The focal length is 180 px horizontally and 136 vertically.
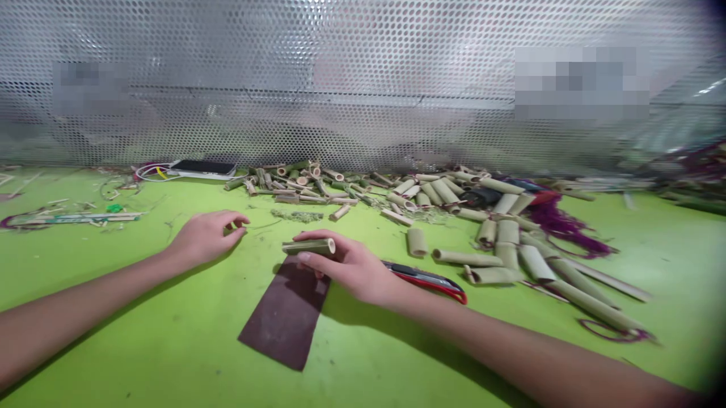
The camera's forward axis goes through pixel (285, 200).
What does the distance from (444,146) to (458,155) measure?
0.065 metres

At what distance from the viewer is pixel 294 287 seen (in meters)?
0.252

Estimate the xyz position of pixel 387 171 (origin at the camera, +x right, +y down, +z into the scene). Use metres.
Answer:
(0.353, -0.134, 0.622)

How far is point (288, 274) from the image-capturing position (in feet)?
0.885

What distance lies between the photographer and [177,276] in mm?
242

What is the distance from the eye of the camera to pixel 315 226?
1.221 ft

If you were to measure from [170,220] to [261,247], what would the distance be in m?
0.210

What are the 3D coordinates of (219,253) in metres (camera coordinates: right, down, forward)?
(-0.097, 0.103, 0.268)

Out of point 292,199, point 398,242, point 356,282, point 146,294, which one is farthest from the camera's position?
point 292,199

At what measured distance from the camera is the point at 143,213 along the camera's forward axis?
38.9 cm

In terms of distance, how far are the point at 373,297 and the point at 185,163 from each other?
0.608 metres

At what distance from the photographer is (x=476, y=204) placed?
395 mm

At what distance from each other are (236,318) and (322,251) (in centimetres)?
14.8

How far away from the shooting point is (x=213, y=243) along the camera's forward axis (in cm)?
26.3

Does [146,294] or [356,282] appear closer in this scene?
[356,282]

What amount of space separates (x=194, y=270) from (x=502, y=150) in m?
1.065

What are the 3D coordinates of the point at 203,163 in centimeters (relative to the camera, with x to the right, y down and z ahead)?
(-24.6, -15.3, 54.8)

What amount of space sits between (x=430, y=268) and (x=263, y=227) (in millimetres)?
298

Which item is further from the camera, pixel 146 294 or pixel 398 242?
pixel 398 242

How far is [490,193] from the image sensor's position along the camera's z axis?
0.389 meters

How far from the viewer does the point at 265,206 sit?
0.429m

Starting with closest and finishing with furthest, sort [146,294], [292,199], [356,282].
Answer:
1. [356,282]
2. [146,294]
3. [292,199]
